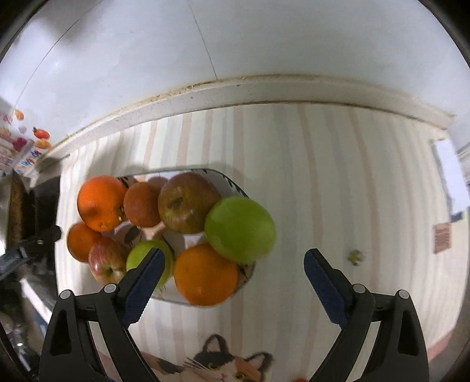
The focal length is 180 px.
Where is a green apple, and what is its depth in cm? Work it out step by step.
Pixel: (239, 229)
Edge pixels: (212, 208), (270, 252)
Size in the image = √((270 - 212)² + (252 - 208)²) = 73 px
Physical size ≈ 5.9 cm
Distance from the camera = focal length · physical size / size in the image = 180 · 5.9 / 73 = 14.5 cm
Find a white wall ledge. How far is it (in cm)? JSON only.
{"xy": [264, 94], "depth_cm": 22.9}
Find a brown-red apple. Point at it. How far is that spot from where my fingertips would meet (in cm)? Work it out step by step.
Where the fingertips would meet: at (234, 249), depth ≈ 12.9 cm
Brown-red apple: at (188, 203), depth ≈ 16.1 cm
Forward = object depth - fingertip depth = 16.1 - 12.9 = 3.2 cm
Right of the fingertips ≈ -4.1 cm
Down from the fingertips ≈ -3.3 cm
Total distance = √(forward² + right² + down²) = √(3.2² + (-4.1)² + (-3.3)²) = 6.2 cm
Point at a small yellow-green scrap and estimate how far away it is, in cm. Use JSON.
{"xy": [355, 257], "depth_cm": 17.6}
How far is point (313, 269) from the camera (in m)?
0.092
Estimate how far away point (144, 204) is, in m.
0.180
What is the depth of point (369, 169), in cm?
19.5
